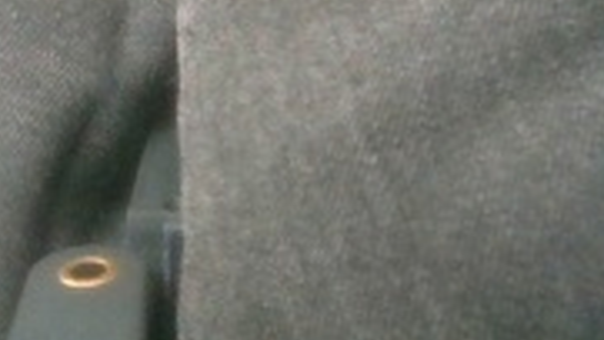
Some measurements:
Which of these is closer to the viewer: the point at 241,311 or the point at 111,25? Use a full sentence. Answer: Between the point at 241,311 and the point at 111,25, the one more in the foreground is the point at 241,311.
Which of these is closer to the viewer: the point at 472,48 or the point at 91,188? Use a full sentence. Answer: Between the point at 472,48 and the point at 91,188, the one more in the foreground is the point at 472,48.
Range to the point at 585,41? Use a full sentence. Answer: Relative to the camera, the point at 585,41 sits at a depth of 65 millimetres.
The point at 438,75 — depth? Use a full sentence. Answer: From where the picture was taken, the point at 438,75 is about 67 millimetres away.
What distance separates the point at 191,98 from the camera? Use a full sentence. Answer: From where the picture was taken, the point at 191,98 is about 78 millimetres away.
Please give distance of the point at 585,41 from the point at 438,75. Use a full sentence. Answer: The actual distance between the point at 585,41 and the point at 438,75 is close to 13 millimetres.
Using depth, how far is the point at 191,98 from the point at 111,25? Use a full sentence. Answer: The distance of the point at 191,98 from the point at 111,25 is about 29 millimetres.
